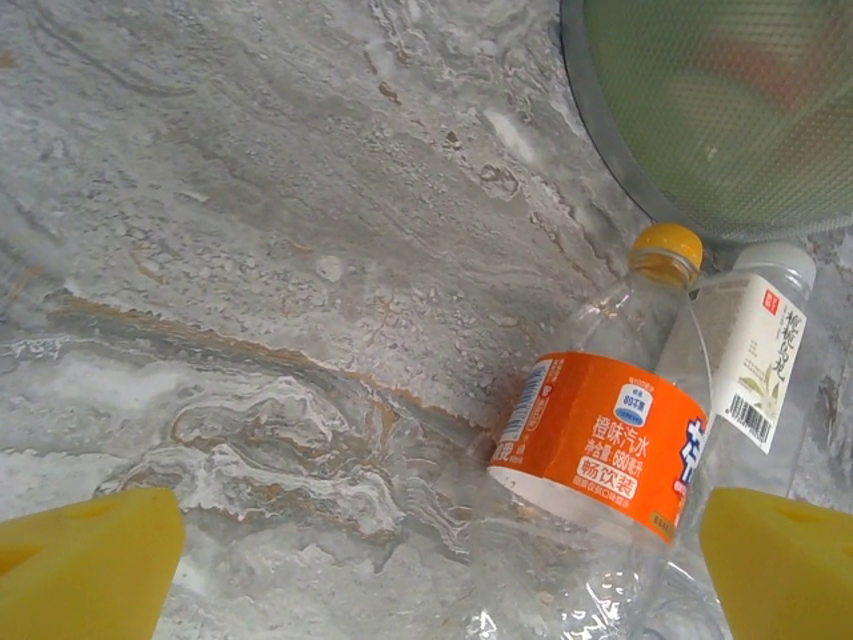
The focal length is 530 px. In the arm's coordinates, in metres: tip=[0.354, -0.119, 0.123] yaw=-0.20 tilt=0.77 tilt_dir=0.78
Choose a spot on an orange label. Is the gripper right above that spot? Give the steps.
Orange label: at (600, 426)
Going straight down, the gripper lands at: (298, 465)
Gap right in the image ≈ 0.084 m
Gap up in the image ≈ 0.014 m
Image right, in the arm's axes = (cos(yaw), sin(yaw)) = (cos(-0.20), sin(-0.20)) = (0.980, -0.199)
Image up, in the arm's axes = (-sin(yaw), cos(yaw)) = (0.199, 0.980)
Move = gap right × image right + gap up × image up = 0.084 × (0.980, -0.199) + 0.014 × (0.199, 0.980) = (0.085, -0.003) m
Goal = tip + move = (0.354, -0.119) + (0.085, -0.003) = (0.439, -0.122) m
Length of the move = √(0.085² + (-0.003)²) = 0.085 m
Lined up (within 0.02 m)? 0.085 ≥ 0.02, so no
